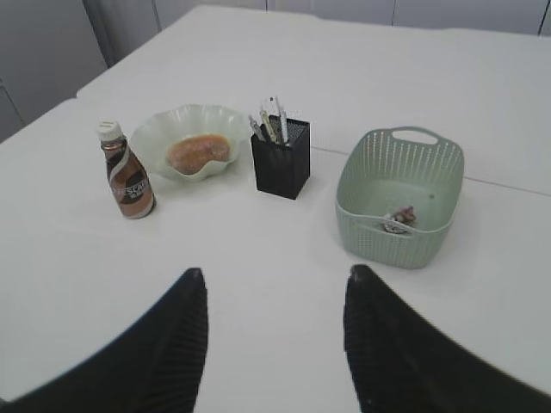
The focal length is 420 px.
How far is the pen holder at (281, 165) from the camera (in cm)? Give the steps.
Real size: about 9.3 cm
Opposite edges: (254, 159), (309, 159)
Size in pixels = 309 - 254 = 55 px
Distance from the camera = focal length * real size / size in pixels = 420 * 9.3 / 55 = 71.0 cm
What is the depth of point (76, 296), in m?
0.59
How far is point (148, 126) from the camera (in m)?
0.82
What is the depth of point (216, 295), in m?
0.57
